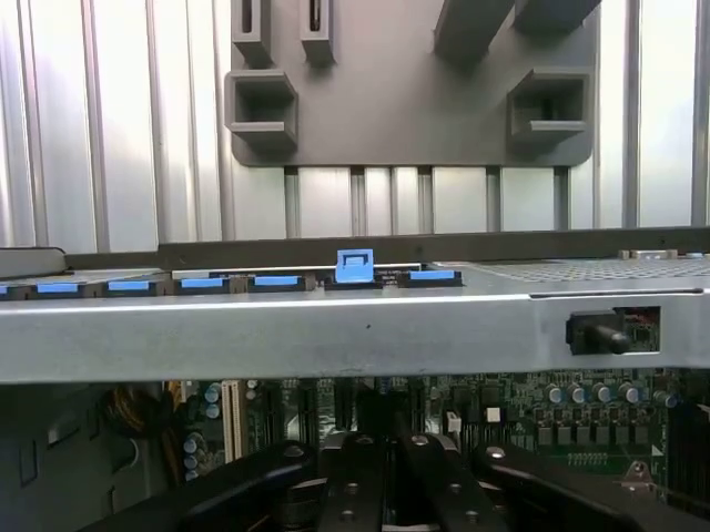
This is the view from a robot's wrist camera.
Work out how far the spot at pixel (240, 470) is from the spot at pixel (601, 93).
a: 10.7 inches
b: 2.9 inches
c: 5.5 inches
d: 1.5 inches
a
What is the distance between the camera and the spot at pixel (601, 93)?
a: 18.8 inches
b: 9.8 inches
b
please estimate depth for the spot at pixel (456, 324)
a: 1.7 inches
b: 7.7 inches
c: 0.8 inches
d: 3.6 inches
d
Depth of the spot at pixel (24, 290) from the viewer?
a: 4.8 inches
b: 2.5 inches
a
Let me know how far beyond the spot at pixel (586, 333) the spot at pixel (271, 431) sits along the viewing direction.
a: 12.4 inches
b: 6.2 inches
b
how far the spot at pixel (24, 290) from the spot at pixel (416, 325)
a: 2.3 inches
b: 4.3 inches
b
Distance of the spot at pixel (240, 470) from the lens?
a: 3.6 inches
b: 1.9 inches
a
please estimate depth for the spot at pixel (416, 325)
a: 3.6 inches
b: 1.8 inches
a
